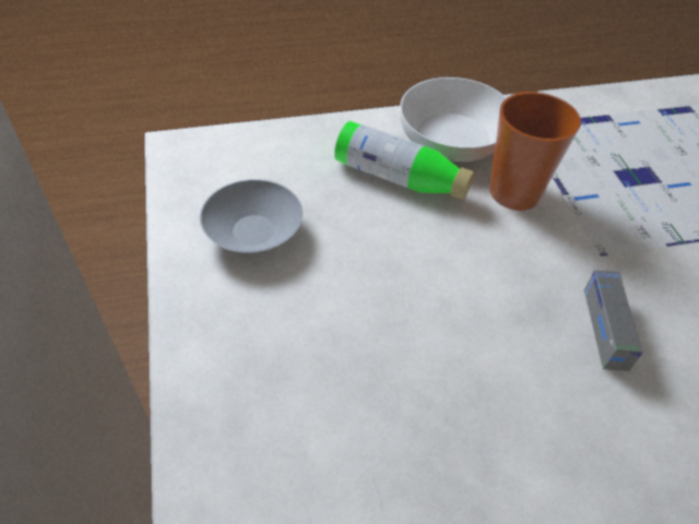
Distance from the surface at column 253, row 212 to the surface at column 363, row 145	5 inches
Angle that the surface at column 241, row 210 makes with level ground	33 degrees
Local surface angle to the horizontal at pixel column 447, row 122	0 degrees
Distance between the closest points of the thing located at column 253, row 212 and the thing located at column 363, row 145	3 inches
